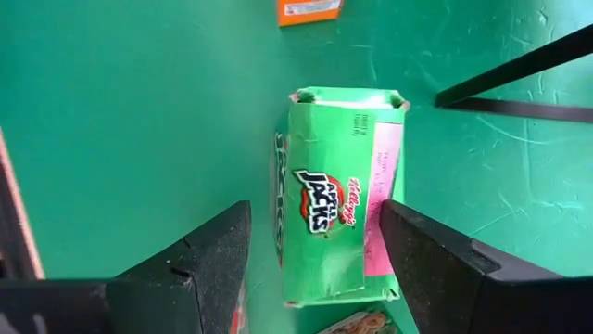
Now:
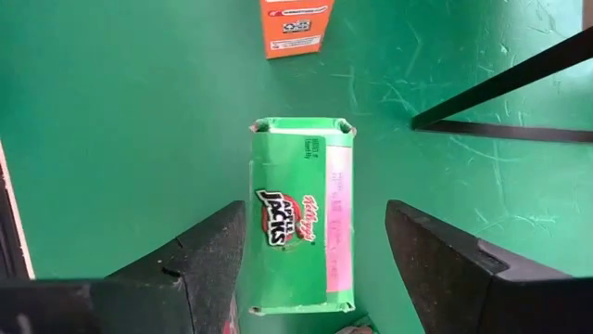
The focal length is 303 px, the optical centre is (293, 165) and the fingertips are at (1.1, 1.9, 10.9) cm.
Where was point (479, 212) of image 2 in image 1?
[503, 198]
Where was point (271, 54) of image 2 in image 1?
[285, 20]
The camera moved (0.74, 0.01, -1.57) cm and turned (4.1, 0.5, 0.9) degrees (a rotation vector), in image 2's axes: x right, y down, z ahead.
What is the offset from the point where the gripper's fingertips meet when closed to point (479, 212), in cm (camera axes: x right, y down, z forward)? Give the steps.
Same point in image 1: (503, 198)
Lens distortion: small
Without the rotation = (503, 198) rotated by (-4.1, -0.5, -0.9) degrees = (502, 217)
Disparity in x = 502 − 479 = 23 px
Pixels from centre = 502 − 293 = 209 px
Depth = (focal length × move right − pixels from centre × move ahead) ÷ disparity = (303 × 0.74 − 209 × (-1.57)) ÷ 23 = (224.22 − (-328.13)) ÷ 23 = 552.35 ÷ 23 = 24.0 cm
Right of the camera ≈ 14.9 cm
Down from the camera ≈ 3.8 cm
Offset = (right, down, depth) − fingertips = (14.9, 3.8, 24.0) − (1.1, 1.9, 10.9) = (13.8, 1.9, 13.1) cm
Between the fingers? no
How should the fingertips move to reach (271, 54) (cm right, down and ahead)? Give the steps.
Same point in image 1: (285, 20)
Lens distortion: small, but the shift is too small to rely on once the turn is undone
Estimated depth ≈ 22.8 cm
Right of the camera = (x − centre x) × depth ÷ focal length = (271 − 293) × 22.8 ÷ 303 = -1.7 cm
Down from the camera = (y − centre y) × depth ÷ focal length = (54 − 165) × 22.8 ÷ 303 = -8.4 cm
Offset = (right, down, depth) − fingertips = (-1.7, -8.4, 22.8) − (1.1, 1.9, 10.9) = (-2.8, -10.3, 11.9) cm
Between the fingers? no
